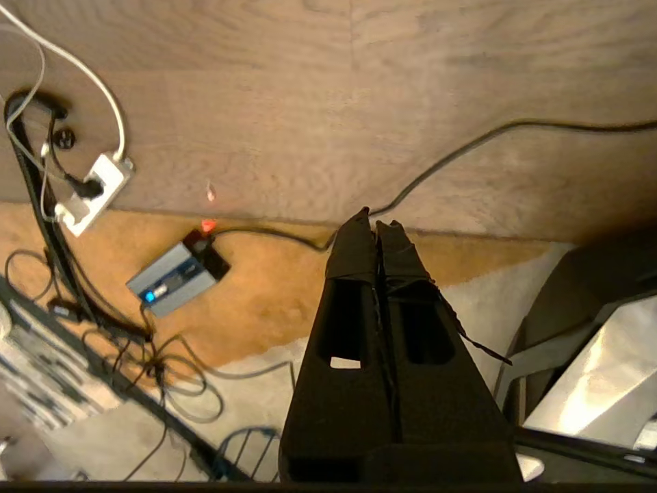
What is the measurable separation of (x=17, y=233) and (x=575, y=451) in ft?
3.974

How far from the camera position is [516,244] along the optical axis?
0.660 meters

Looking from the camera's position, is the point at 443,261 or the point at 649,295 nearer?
the point at 649,295

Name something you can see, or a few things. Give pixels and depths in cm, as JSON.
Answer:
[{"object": "white power strip", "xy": [105, 171], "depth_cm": 83.7}, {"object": "blue light", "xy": [150, 297], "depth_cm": 92.2}]

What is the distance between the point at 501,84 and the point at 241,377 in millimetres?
828

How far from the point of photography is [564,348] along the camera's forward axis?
1.530 ft

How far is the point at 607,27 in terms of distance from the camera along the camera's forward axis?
0.498 metres

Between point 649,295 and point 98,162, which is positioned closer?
point 649,295

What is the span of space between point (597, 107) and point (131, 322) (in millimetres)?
1044

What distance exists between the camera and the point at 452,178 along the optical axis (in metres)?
0.646

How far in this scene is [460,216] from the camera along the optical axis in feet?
2.197

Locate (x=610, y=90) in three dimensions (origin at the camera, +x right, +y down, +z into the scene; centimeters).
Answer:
(33.6, -18.7, 52.8)

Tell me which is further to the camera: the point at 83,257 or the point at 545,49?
the point at 83,257

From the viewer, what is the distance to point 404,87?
0.605m

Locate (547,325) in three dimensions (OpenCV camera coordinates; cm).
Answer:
(26.3, 9.5, 52.7)

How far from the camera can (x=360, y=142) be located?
2.187 ft

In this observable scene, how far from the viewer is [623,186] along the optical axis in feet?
1.884

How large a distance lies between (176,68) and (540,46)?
529 millimetres
